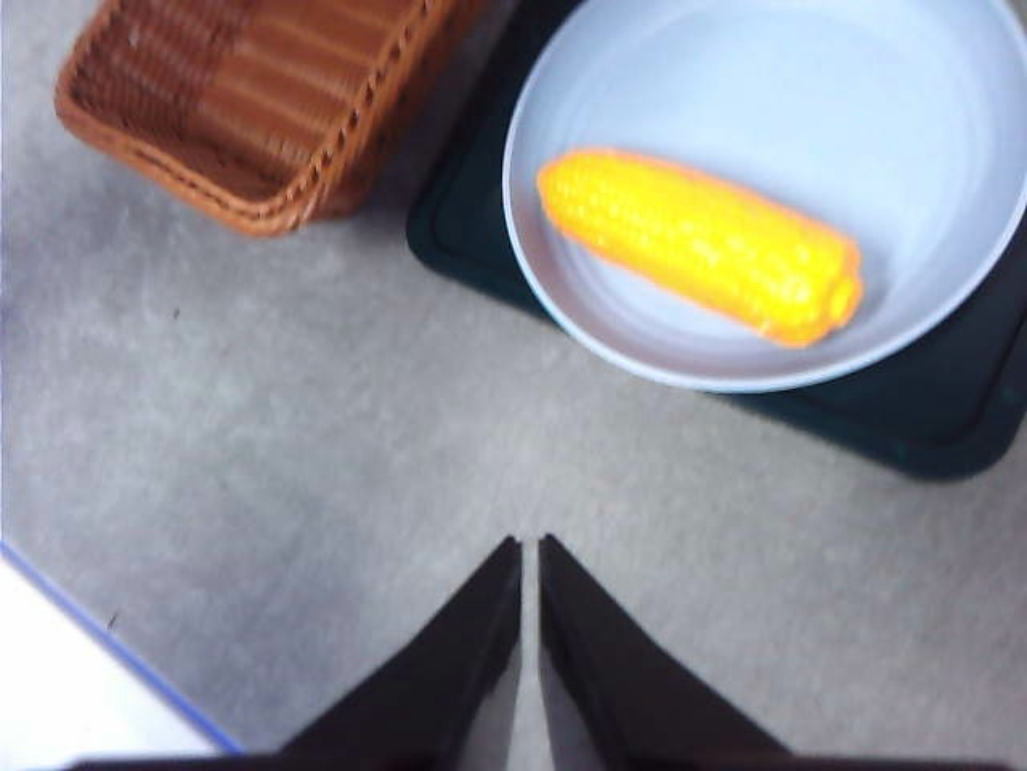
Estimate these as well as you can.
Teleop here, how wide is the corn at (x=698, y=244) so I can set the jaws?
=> Approx. 1.7 inches.
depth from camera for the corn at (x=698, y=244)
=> Approx. 10.2 inches.
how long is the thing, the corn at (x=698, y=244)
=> Approx. 5.1 inches.
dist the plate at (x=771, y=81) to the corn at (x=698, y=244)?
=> Approx. 4.0 inches.
